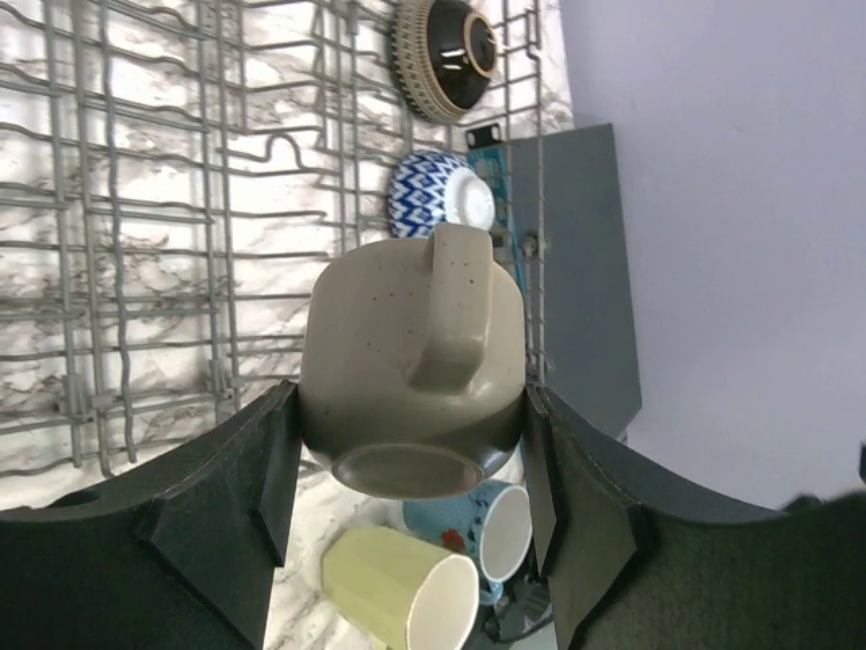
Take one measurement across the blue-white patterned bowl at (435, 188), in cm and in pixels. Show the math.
Actual size: about 9.1 cm
Opposite edges: (388, 198), (488, 186)
Size in the image = sqrt((488 - 388)^2 + (198 - 186)^2) = 101 px
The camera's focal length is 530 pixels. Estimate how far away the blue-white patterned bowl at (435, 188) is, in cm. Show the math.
Depth = focal length * actual size / size in the image = 530 * 9.1 / 101 = 47.8 cm
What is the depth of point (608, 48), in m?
0.726
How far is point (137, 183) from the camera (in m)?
0.322
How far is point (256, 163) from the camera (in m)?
0.382
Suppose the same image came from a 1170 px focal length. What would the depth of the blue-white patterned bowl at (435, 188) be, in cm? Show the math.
Depth = focal length * actual size / size in the image = 1170 * 9.1 / 101 = 105.4 cm
